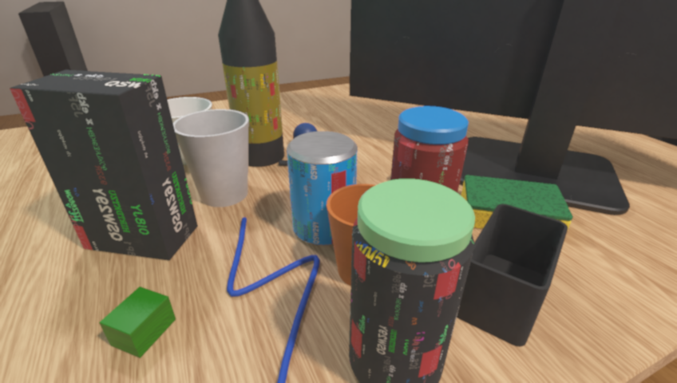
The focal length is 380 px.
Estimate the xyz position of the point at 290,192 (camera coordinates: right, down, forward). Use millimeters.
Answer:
(-51, 1, 407)

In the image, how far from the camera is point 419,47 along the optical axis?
0.539m

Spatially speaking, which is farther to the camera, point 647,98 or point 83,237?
point 647,98

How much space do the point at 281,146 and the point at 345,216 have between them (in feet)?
0.821

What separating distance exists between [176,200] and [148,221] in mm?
37

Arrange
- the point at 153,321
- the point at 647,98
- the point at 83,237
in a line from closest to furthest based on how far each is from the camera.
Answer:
the point at 153,321 → the point at 83,237 → the point at 647,98

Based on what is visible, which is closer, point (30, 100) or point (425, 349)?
point (425, 349)

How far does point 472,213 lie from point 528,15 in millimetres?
380

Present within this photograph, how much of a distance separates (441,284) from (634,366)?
217 millimetres

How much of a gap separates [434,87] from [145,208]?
0.418 meters

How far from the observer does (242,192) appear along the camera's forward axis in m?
0.494

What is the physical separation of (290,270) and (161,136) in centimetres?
18.2

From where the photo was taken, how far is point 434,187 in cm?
24.2

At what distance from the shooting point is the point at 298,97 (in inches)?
34.07

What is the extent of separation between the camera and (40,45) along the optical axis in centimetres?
214.3

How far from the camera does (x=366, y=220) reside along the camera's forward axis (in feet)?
0.697

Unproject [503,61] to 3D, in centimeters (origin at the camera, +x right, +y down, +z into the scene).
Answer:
(22.2, -17.6, 50.7)

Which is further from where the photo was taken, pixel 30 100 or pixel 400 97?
pixel 400 97

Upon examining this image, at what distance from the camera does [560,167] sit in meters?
0.520

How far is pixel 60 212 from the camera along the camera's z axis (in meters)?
0.475

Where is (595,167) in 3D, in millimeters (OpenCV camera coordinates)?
(383, -35, 560)

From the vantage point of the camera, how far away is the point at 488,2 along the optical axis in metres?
0.481

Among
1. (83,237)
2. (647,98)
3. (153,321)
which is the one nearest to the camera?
(153,321)
